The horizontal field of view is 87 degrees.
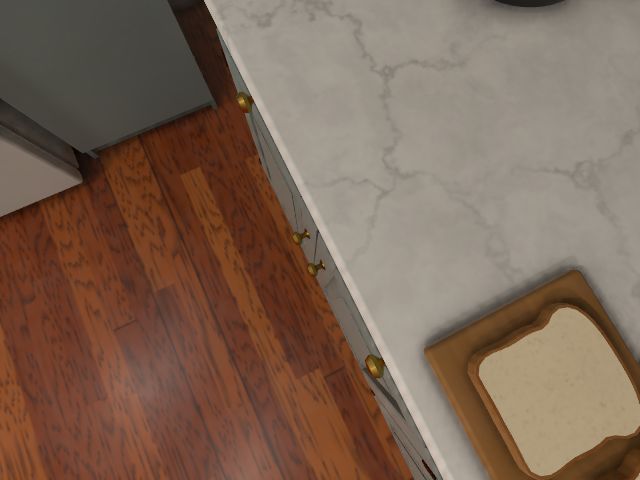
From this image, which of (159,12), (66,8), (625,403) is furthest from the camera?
(159,12)

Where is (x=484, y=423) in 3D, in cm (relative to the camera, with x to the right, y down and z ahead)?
(13.2, 14.8, 27.1)

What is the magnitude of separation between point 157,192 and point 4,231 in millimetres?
550

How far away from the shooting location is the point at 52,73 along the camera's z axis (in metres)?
0.874

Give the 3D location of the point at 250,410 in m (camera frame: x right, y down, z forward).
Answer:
(-0.232, 0.568, 1.121)

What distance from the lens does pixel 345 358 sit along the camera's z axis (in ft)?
3.811

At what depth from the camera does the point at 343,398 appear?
1.137m

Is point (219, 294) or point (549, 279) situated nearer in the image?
point (549, 279)

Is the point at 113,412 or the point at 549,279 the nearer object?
the point at 549,279

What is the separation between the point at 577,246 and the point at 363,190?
0.683 ft

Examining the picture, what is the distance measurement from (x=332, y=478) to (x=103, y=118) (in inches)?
54.33

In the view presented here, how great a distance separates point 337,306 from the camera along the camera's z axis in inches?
32.12

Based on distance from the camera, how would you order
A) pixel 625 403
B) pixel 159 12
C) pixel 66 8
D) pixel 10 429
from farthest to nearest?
pixel 10 429 > pixel 159 12 > pixel 66 8 > pixel 625 403

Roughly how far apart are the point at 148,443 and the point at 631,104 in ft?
4.605

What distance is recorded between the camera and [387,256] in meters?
0.310

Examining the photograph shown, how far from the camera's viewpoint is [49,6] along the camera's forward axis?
28.91 inches

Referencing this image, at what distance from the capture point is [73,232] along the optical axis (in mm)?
1216

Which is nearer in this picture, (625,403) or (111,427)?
(625,403)

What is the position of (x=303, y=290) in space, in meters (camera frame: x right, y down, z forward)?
(-0.059, 0.180, 1.201)

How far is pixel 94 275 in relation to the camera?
1.189 meters

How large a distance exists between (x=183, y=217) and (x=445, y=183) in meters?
1.107

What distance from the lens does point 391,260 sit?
309 millimetres

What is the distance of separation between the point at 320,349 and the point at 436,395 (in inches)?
36.05
